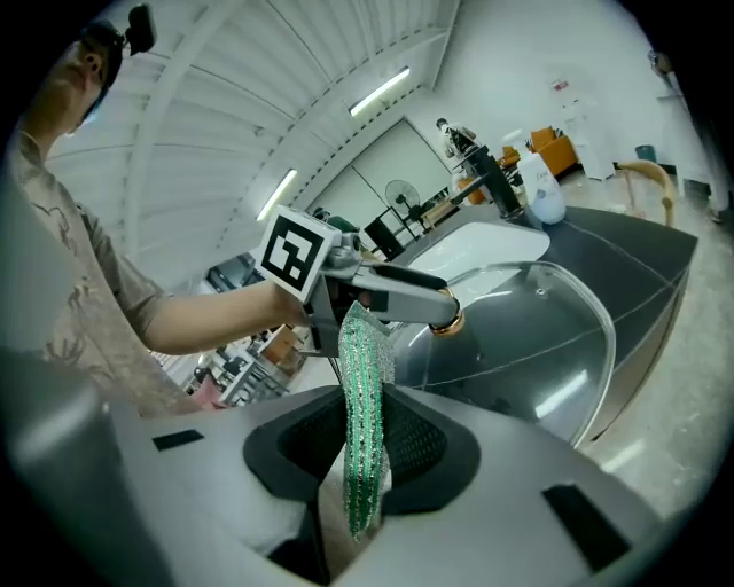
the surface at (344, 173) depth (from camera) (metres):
3.60
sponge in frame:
Yes.
